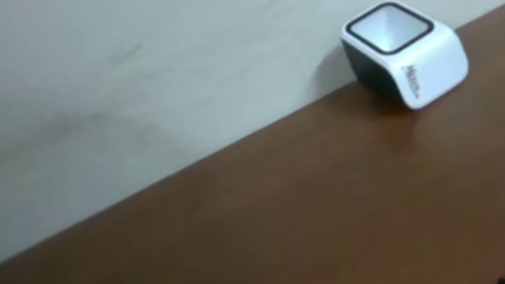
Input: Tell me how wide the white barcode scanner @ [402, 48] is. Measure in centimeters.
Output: 10.1 centimeters
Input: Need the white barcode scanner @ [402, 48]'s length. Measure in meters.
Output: 0.148 meters
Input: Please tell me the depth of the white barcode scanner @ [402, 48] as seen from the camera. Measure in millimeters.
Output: 509 millimeters
